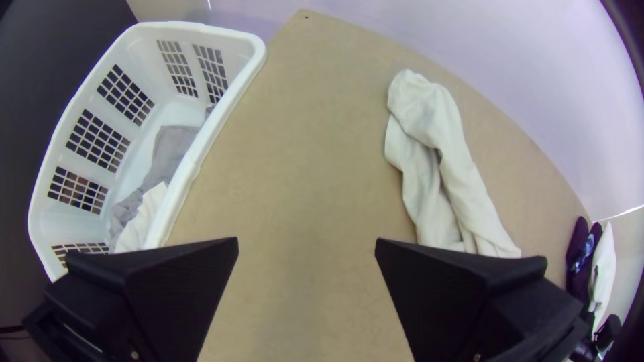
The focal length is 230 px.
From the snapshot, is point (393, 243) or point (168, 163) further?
point (168, 163)

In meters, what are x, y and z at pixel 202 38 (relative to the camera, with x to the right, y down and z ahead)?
(-0.191, -0.271, 0.333)

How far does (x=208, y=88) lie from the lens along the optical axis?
0.484 m

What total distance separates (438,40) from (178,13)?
2.883ft

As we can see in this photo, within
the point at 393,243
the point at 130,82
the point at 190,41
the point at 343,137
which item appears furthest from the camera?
the point at 130,82

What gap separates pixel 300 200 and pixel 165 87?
53.1 centimetres

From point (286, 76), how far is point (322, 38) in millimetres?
110

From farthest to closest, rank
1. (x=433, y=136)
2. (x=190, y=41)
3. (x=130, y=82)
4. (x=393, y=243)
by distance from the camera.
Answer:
(x=130, y=82) > (x=190, y=41) > (x=433, y=136) > (x=393, y=243)

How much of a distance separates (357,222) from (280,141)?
0.453ft

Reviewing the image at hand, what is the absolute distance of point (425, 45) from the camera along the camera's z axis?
1.386ft

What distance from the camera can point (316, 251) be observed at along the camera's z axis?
0.846ft

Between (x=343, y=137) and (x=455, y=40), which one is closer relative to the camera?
(x=343, y=137)

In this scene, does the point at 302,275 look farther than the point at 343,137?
No

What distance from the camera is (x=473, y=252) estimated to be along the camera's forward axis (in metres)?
0.248

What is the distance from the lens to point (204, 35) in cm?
32.6

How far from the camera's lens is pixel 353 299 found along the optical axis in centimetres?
24.6

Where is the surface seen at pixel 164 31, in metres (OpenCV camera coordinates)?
(-0.295, -0.320, 0.334)

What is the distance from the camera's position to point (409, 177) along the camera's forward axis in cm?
27.2

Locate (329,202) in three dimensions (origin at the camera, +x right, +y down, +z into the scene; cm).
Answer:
(2.8, 2.1, 27.2)

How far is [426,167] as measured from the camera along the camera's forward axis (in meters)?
0.268

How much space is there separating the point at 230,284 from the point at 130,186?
47.4 cm

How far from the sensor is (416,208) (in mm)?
263

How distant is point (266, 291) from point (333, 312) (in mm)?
81
